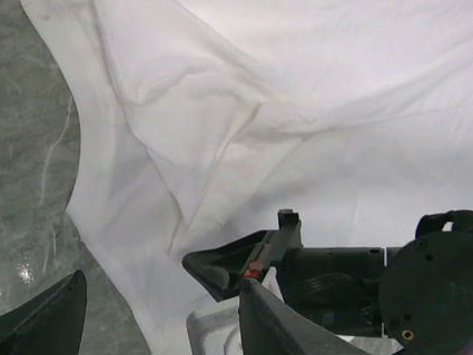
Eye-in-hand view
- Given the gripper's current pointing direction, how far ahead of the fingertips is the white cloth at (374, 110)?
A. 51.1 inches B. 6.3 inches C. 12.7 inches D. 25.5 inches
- C.
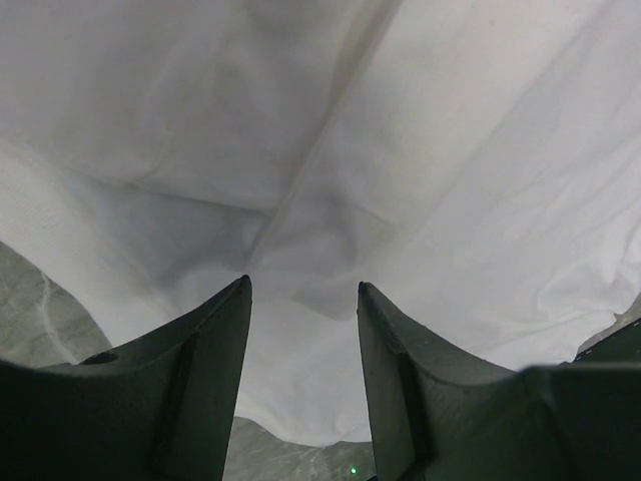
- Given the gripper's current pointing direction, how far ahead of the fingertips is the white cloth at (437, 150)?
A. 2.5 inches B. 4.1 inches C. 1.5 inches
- C.
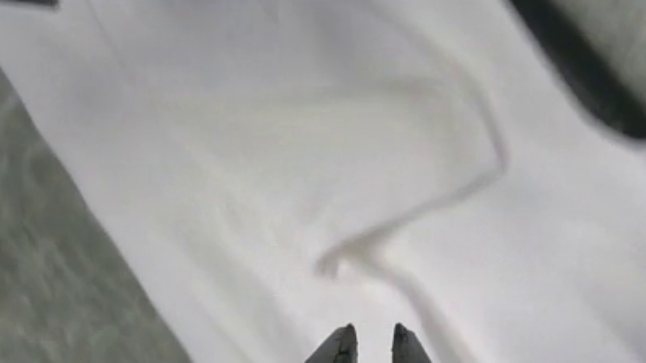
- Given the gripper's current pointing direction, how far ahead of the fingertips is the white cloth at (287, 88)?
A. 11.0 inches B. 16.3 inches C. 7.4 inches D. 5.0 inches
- D.
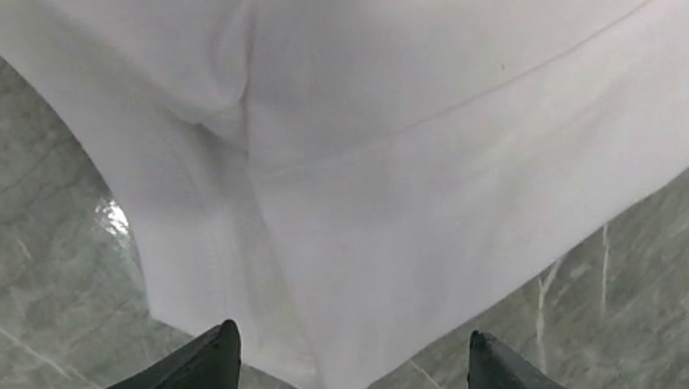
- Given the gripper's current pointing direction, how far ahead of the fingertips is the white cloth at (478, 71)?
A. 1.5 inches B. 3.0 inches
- B.
